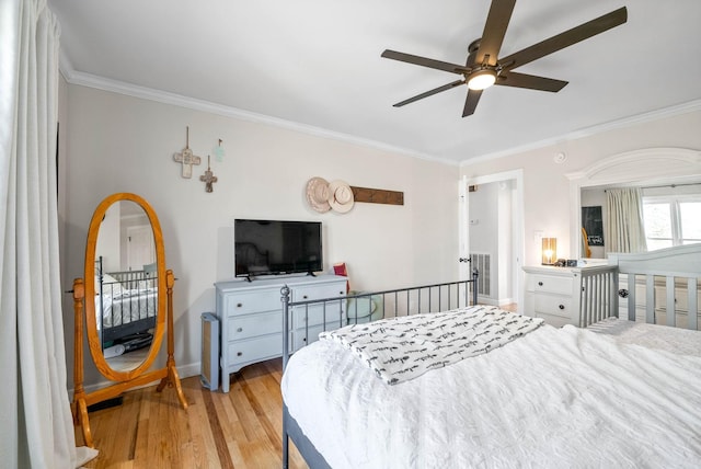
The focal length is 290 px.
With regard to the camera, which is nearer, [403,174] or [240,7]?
[240,7]

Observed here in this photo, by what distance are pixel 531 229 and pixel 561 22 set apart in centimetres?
262

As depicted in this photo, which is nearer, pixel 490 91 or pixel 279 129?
pixel 490 91

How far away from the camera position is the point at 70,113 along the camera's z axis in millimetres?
2189

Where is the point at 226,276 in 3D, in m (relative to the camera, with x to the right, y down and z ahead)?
(-1.18, 0.40, 2.75)

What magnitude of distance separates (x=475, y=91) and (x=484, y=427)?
188 cm

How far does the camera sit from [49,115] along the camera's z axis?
1.41m

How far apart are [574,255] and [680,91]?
1726mm

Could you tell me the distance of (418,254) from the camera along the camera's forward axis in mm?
4121

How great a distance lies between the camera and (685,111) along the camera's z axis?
2682 mm

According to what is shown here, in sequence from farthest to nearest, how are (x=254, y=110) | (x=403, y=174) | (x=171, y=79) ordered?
1. (x=403, y=174)
2. (x=254, y=110)
3. (x=171, y=79)

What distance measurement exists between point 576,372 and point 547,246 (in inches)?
111

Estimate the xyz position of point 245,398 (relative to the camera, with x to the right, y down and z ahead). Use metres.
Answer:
(-0.81, 1.27, 2.27)

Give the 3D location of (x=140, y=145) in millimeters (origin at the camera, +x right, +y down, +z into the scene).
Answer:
(-1745, -743, 2422)

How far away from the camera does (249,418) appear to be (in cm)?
202

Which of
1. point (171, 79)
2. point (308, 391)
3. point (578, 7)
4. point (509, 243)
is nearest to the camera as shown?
point (308, 391)

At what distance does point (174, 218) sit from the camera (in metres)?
2.54

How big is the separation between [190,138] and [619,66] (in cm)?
342

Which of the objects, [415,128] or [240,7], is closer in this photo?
[240,7]

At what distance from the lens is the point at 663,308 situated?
111 inches

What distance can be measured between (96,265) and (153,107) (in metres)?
1.38

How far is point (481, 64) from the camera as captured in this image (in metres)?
1.61

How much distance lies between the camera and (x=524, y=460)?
0.71 metres
